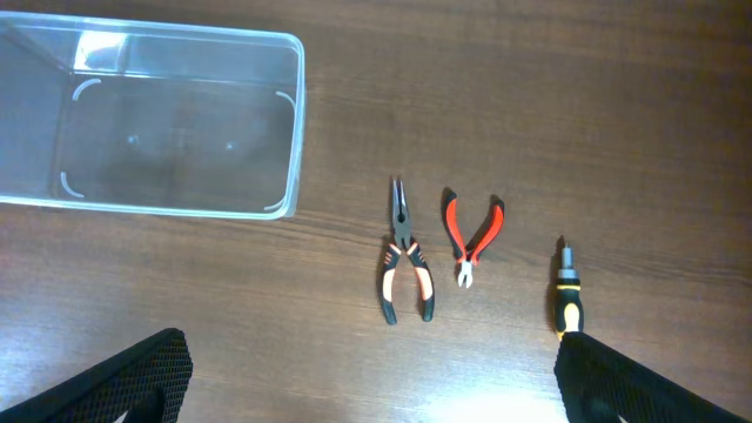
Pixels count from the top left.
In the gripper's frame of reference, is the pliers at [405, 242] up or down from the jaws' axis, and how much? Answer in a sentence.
For the arm to point straight at the pliers at [405, 242], its up/down shift in gripper coordinates is 5.8in down.

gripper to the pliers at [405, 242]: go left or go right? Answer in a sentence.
With the gripper as reference, the pliers at [405, 242] sits to the right.

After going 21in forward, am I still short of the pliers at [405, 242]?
nope

